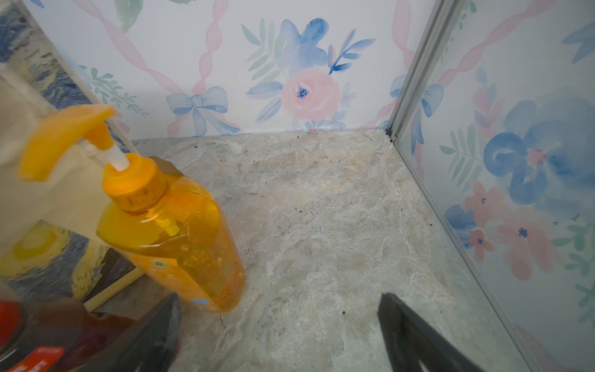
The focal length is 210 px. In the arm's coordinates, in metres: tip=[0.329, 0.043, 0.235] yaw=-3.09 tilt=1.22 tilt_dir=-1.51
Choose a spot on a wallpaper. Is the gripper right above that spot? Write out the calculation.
Wallpaper: pixel (496, 140)
Spot straight below the gripper: (286, 362)
Error right in the picture ~ 0.327 m
Error up in the picture ~ 0.248 m
Picture right, in the arm's axes = (cos(yaw), sin(yaw)) = (cos(-3.09), sin(-3.09)) = (-0.999, -0.052)
Picture up, in the arm's axes = (-sin(yaw), cos(yaw)) = (0.052, -0.999)
Move = error right * picture right + error up * picture up = 0.327 * (-0.999, -0.052) + 0.248 * (0.052, -0.999) = (-0.314, -0.265) m
Target = tip + move = (0.329, 0.043) + (-0.314, -0.265) = (0.015, -0.222) m
Distance to move = sqrt((-0.314)**2 + (-0.265)**2) = 0.411 m
Lined up (within 0.02 m)? 0.411 >= 0.02, so no
